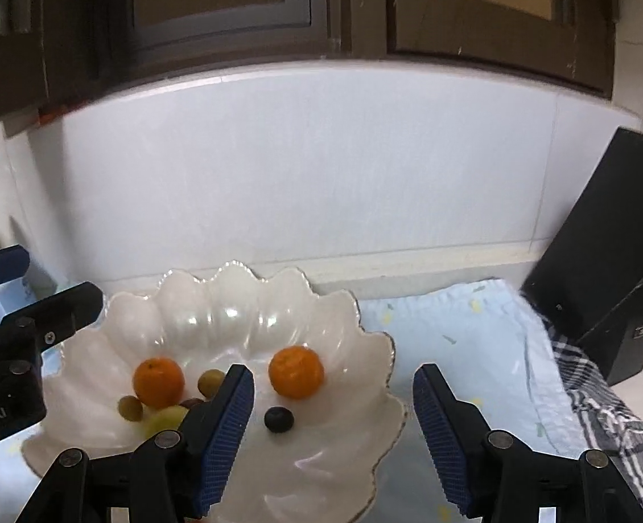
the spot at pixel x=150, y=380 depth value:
0.250 m
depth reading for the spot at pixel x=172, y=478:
0.063 m
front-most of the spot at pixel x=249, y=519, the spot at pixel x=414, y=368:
The spot at pixel x=249, y=519
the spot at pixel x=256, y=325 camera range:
0.319 m
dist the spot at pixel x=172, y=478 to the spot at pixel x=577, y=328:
0.364 m
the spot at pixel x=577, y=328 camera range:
0.281 m
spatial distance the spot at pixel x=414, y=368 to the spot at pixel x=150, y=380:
0.224 m
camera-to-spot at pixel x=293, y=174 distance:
0.311 m
